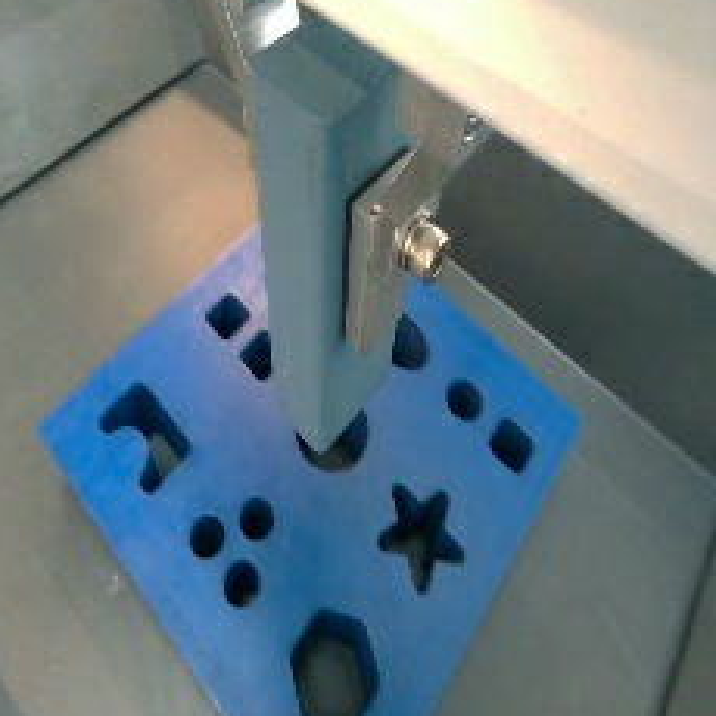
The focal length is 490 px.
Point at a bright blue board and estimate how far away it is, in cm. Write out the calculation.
Pixel: (465, 446)
Edge pixels: (175, 639), (492, 341)
Apparent size = √((492 − 175)² + (639 − 341)²) = 435 px
Physical size ≈ 22.8 cm
Distance = focal length × physical size / apparent size = 490 × 22.8 / 435 = 25.7 cm
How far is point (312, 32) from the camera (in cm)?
11.5
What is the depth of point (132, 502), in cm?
25.9
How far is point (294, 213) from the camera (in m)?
0.13
